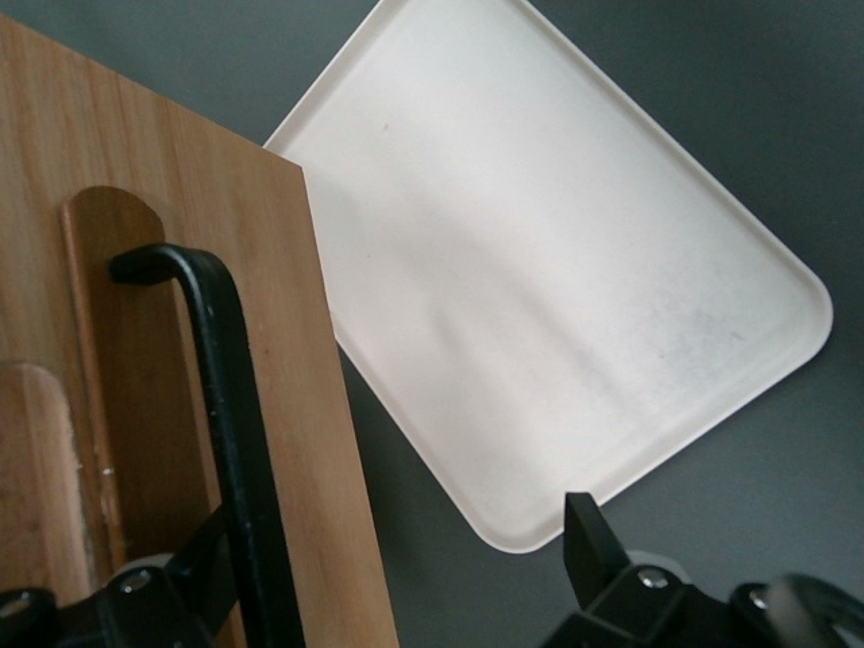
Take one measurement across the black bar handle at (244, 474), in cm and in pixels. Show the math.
True size ≈ 9.8 cm
Endpoints: (159, 244), (300, 622)
Size in pixels = √((300 − 159)² + (622 − 244)²) = 403 px
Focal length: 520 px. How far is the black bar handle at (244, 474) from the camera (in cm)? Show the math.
Depth = focal length × true size ÷ size in pixels = 520 × 9.8 ÷ 403 = 12.6 cm
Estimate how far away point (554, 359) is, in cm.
35.8
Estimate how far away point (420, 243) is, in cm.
39.6
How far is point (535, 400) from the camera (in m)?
0.364
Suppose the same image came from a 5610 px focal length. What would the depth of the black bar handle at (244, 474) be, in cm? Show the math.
Depth = focal length × true size ÷ size in pixels = 5610 × 9.8 ÷ 403 = 136.4 cm
